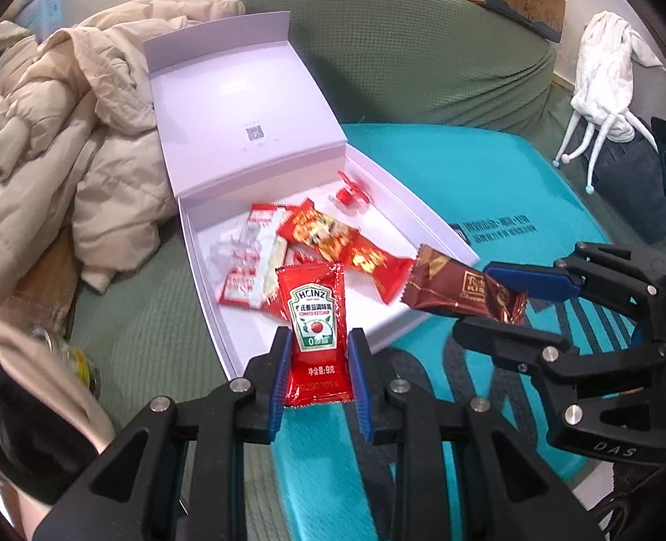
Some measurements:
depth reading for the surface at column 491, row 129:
53.2 cm
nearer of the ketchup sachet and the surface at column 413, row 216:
the ketchup sachet
